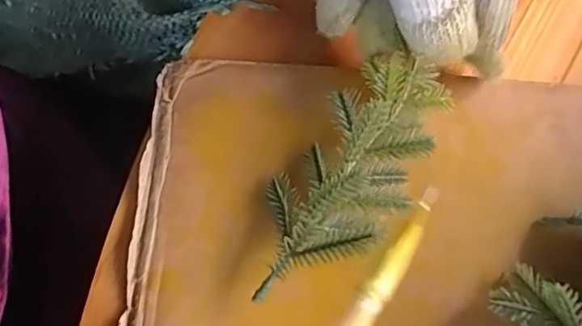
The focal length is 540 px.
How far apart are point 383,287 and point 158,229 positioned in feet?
0.377

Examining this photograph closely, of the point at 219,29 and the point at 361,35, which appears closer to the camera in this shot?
the point at 361,35

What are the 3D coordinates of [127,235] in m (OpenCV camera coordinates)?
(-0.068, 0.030, 0.224)

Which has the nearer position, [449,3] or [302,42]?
[449,3]

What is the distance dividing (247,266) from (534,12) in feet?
0.624

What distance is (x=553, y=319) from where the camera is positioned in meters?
0.196

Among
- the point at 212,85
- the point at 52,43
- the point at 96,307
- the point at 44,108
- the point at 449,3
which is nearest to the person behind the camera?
the point at 449,3

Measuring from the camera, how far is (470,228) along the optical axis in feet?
0.736

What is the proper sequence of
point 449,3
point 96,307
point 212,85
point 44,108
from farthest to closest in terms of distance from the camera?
point 44,108, point 212,85, point 96,307, point 449,3

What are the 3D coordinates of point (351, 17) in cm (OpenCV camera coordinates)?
(2.5, -6.0, 22.1)

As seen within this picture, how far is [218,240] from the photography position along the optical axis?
0.219 metres

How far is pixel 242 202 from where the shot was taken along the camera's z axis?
22.3 cm

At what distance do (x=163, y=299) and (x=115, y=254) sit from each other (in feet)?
0.095

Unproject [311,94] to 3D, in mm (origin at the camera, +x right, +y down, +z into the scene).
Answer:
(9, -30, 237)

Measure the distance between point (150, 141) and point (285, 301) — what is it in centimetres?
9.1

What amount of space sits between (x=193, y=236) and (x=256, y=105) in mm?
63

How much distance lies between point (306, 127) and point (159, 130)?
0.065 meters

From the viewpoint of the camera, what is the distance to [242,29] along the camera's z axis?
0.255 m

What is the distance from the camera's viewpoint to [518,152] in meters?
0.234

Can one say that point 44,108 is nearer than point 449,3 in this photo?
No

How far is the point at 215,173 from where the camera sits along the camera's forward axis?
0.228 meters

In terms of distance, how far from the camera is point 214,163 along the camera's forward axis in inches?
9.04

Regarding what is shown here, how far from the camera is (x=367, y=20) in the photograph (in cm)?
22.2
